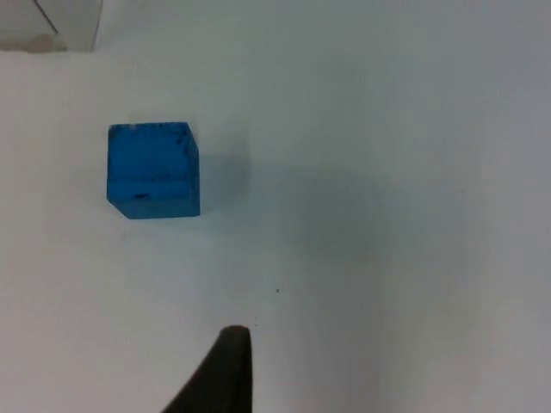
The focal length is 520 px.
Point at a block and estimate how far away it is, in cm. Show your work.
Location: (153, 169)
Edges: (151, 123), (154, 218)
Size in pixels = √((154 − 151)² + (218 − 123)²) = 95 px
Real size ≈ 6.5 cm
Depth = focal length × real size ÷ size in pixels = 520 × 6.5 ÷ 95 = 35.6 cm
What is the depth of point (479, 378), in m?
0.338
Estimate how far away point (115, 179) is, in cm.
32.3
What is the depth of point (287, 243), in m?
0.362
